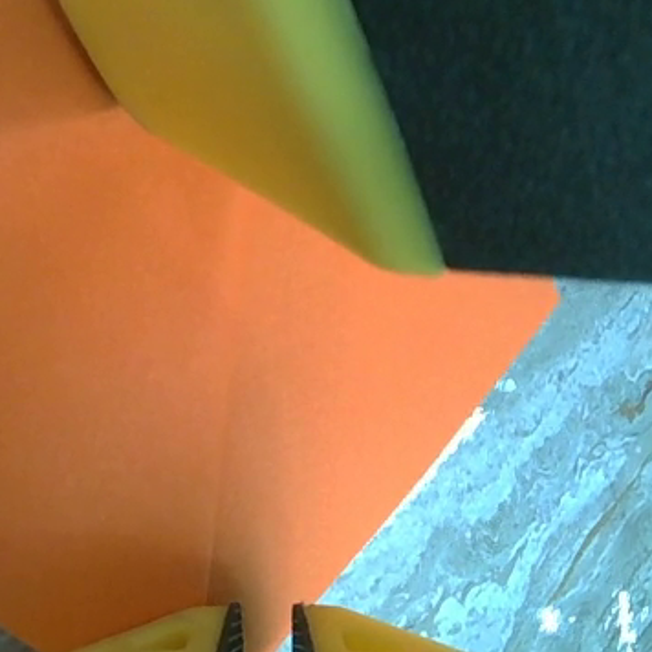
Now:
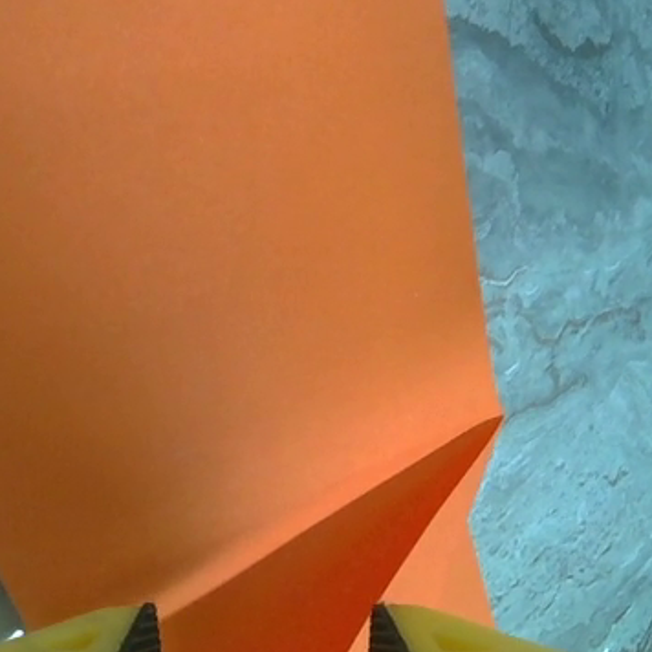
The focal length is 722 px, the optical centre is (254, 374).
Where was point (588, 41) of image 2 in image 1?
out of view
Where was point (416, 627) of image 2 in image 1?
on the gripper
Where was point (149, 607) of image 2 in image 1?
on the gripper
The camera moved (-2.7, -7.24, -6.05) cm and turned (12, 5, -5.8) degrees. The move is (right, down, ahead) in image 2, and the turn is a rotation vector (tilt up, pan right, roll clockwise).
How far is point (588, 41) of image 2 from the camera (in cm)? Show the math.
In image 1: out of view, so can't triangulate
Estimated depth ≈ 19.0 cm
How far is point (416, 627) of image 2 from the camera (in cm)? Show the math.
In image 1: it moves with the camera, so can't triangulate
Estimated depth ≈ 8.1 cm
